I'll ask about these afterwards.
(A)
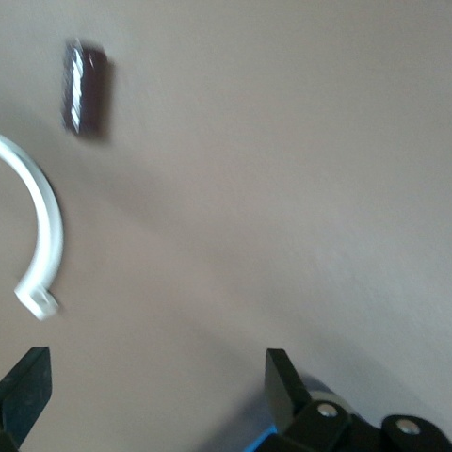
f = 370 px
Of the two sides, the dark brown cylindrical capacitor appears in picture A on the left.
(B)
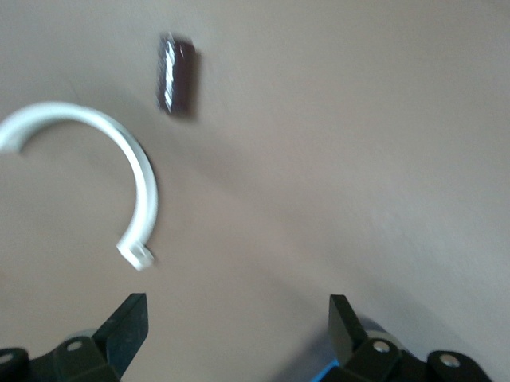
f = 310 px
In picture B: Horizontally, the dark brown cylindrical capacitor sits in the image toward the left.
